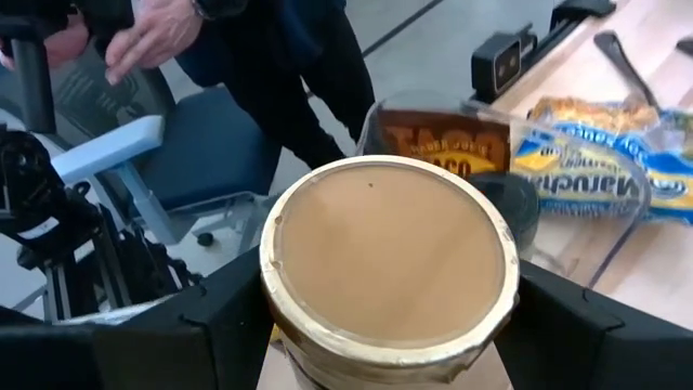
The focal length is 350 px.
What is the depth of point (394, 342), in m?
0.066
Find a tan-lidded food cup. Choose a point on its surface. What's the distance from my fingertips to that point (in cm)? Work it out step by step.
Where the fingertips would meet: at (381, 256), depth: about 10.9 cm
Tan-lidded food cup: at (387, 260), depth: about 8.0 cm
Forward = object depth - fingertip depth = 8.0 - 10.9 = -2.9 cm
Right of the fingertips: about -0.1 cm
Down from the fingertips: about -0.4 cm
Distance = sqrt(forward^2 + right^2 + down^2) = sqrt((-2.9)^2 + (-0.1)^2 + (-0.4)^2) = 2.9 cm
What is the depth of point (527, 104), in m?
0.358
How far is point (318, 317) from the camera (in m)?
0.069
